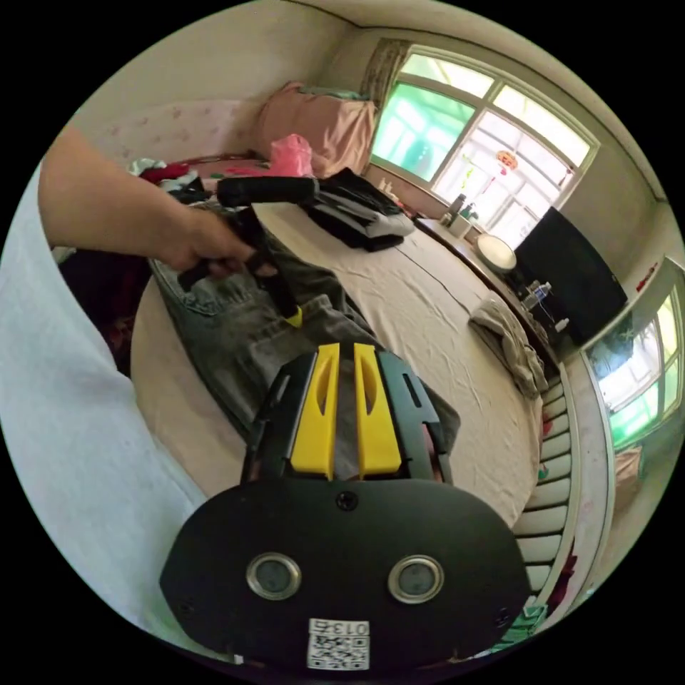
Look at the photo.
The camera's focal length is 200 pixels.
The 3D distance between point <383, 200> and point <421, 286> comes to 0.358 metres.
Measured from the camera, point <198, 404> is 0.220 metres away.
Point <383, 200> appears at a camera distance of 0.613 metres.
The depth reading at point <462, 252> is 1.022 metres.
